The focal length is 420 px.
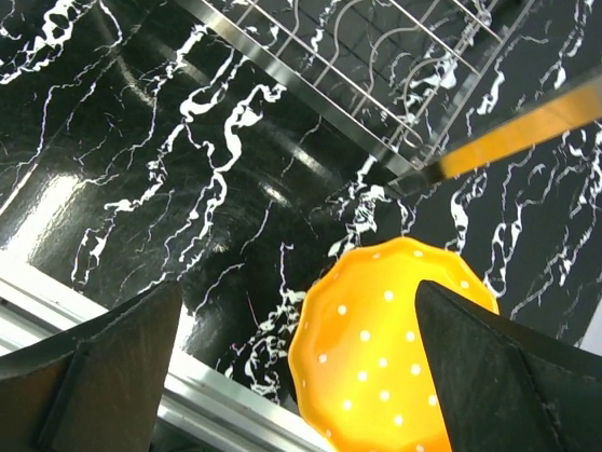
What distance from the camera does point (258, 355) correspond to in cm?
36.0

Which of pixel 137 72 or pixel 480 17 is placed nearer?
pixel 137 72

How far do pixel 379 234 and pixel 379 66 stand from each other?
0.523 feet

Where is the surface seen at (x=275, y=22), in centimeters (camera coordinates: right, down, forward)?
(-2.3, -18.5, 38.6)

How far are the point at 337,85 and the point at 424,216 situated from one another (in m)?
0.146

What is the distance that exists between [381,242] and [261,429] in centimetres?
19.5

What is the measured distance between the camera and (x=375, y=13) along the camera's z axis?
1.329 ft

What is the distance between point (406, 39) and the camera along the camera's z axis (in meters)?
0.409

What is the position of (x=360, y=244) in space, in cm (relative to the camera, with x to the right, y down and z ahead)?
(5.4, 1.7, 38.4)

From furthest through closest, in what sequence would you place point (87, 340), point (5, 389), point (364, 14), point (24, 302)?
point (364, 14)
point (24, 302)
point (87, 340)
point (5, 389)

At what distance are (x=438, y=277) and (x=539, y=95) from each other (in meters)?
0.223

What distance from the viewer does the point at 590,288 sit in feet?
1.393

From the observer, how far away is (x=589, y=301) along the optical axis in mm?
423

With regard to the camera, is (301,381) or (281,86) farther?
(281,86)

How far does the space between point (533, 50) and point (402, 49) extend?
0.145 metres

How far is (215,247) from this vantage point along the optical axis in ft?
1.183

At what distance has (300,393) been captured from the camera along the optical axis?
13.48 inches

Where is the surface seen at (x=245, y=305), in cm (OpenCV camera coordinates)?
(-4.8, 6.9, 36.1)

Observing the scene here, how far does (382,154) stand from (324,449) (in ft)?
0.886

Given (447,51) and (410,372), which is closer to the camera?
(410,372)

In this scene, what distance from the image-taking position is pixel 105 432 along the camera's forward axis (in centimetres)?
9.1

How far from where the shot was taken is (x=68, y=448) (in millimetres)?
77

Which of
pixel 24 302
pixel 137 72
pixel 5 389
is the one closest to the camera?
pixel 5 389
